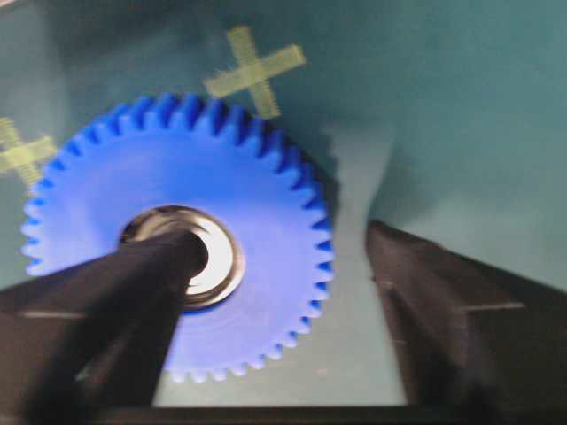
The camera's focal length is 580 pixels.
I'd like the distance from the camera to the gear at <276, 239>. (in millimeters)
156 mm

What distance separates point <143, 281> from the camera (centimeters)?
11.9 cm

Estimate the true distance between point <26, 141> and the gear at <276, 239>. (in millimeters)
77 mm

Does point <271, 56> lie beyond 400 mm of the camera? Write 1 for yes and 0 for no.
0

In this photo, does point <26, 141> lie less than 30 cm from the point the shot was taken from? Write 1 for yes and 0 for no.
1

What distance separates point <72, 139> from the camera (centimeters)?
15.1 cm

